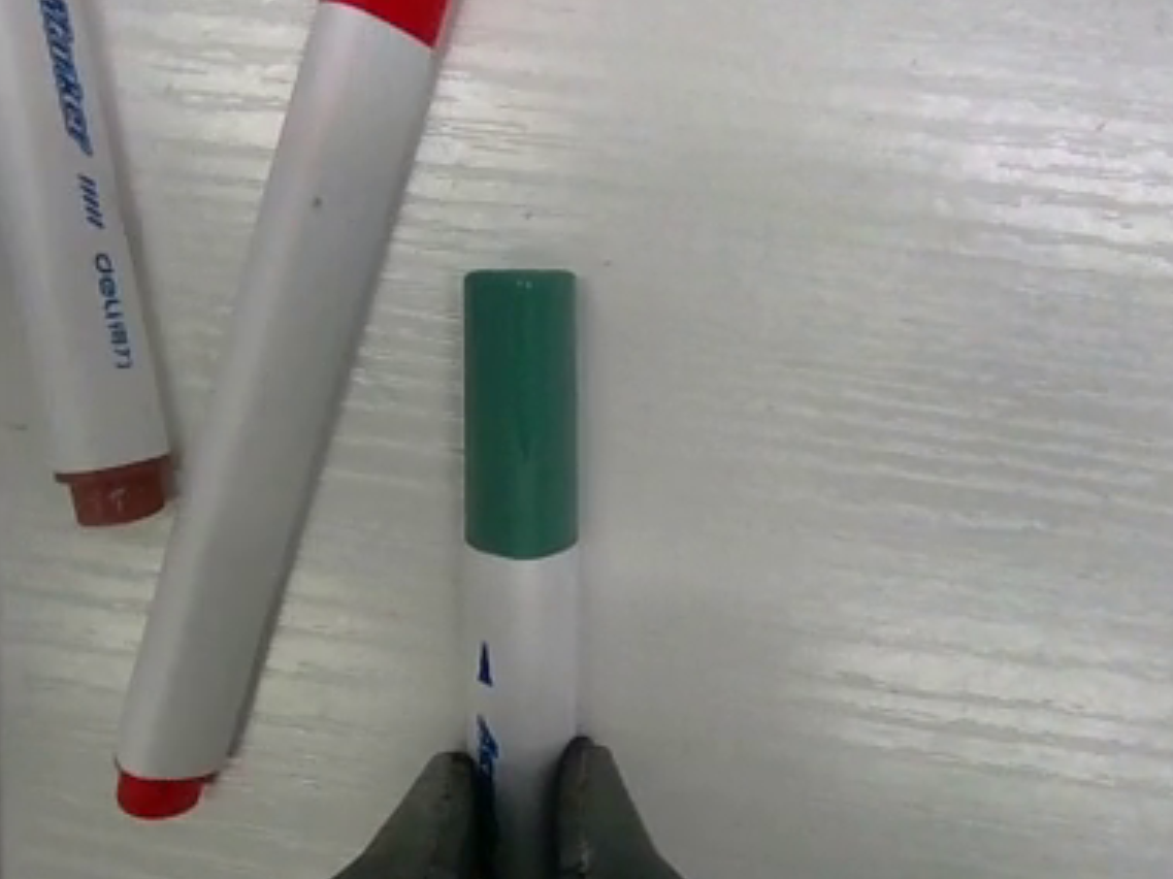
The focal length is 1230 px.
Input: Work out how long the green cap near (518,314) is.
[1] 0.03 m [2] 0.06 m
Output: [1]
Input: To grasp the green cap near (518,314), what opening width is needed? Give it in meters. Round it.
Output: 0.01 m
